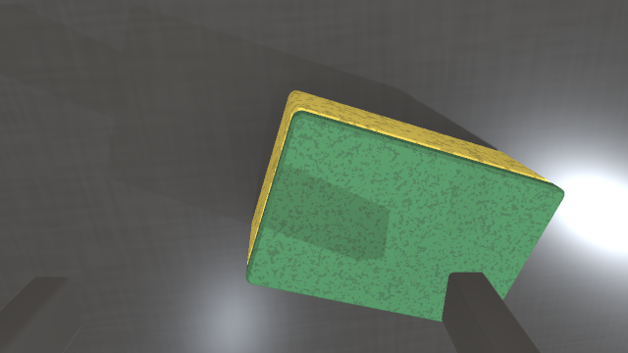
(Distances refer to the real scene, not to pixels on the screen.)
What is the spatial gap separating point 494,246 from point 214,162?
0.097 meters

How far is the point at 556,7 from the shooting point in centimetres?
13.2

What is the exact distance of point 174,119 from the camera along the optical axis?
0.442 feet

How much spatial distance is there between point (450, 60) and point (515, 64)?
24 mm

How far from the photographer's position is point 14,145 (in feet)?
0.438

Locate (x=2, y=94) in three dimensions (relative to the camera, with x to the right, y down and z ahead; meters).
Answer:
(-0.100, -0.026, 0.127)

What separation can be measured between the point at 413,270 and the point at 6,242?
0.148 m

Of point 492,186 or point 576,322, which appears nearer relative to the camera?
point 492,186

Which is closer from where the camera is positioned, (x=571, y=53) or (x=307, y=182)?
(x=307, y=182)

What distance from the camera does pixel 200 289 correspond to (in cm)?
16.3

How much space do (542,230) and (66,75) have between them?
15.8cm

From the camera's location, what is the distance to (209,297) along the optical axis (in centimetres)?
16.4

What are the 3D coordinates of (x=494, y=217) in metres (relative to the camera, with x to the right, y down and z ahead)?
(0.054, 0.012, 0.118)

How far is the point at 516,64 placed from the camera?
13.8cm

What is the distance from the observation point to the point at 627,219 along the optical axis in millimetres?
168

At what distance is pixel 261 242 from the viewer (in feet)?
0.377

